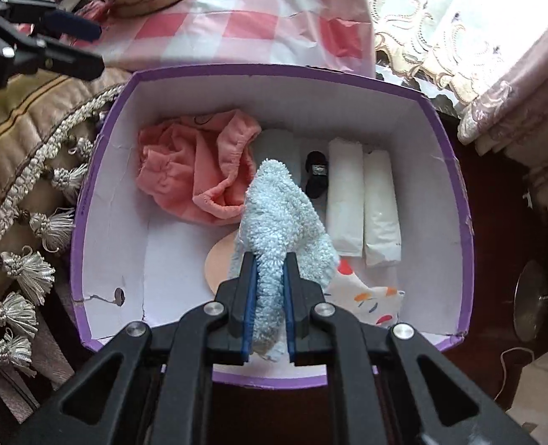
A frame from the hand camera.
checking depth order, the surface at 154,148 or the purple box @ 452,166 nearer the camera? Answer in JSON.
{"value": "purple box @ 452,166"}
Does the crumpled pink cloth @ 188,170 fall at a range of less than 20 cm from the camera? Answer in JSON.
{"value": false}
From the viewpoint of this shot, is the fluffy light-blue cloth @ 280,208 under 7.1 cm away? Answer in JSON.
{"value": false}
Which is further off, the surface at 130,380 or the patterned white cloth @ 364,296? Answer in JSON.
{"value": "patterned white cloth @ 364,296"}
